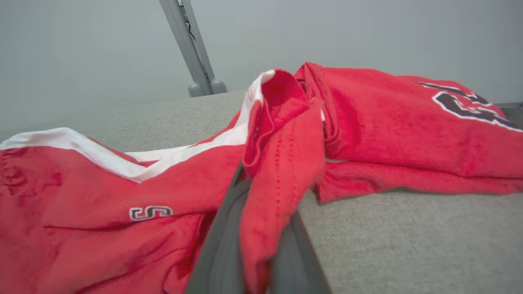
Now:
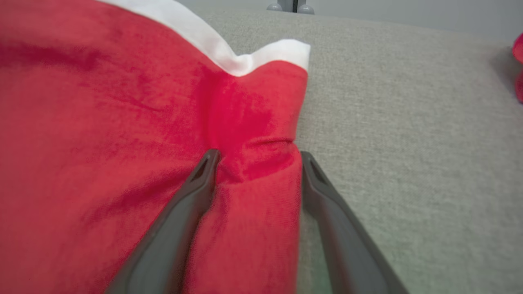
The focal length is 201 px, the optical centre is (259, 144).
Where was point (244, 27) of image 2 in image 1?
[133, 124]
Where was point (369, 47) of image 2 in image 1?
[208, 117]
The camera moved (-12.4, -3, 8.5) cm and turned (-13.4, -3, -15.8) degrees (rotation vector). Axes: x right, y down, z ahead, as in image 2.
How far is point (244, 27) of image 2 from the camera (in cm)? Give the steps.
Same point in image 1: (133, 124)
Lens distortion: small
Corrected for the turn = (133, 124) rotated by (13.4, 3, 15.8) degrees = (156, 42)
Parallax in x = 156 - 244 = -88 px
Pixels from centre = 156 - 259 = -103 px
Depth = (focal length * move right - pixels from centre * move ahead) / parallax = (201 * (-12.4) - (-103) * 8.5) / (-88) = (-2492.4 - (-875.5)) / (-88) = -1616.9 / (-88) = 18.4 cm
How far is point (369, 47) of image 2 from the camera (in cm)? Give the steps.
Same point in image 1: (208, 117)
Lens distortion: small
Corrected for the turn = (208, 117) rotated by (13.4, 3, 15.8) degrees = (232, 55)
Parallax in x = 232 - 369 = -137 px
Pixels from centre = 232 - 259 = -27 px
Depth = (focal length * move right - pixels from centre * move ahead) / parallax = (201 * (-12.4) - (-27) * 8.5) / (-137) = (-2492.4 - (-229.5)) / (-137) = -2262.9 / (-137) = 16.5 cm
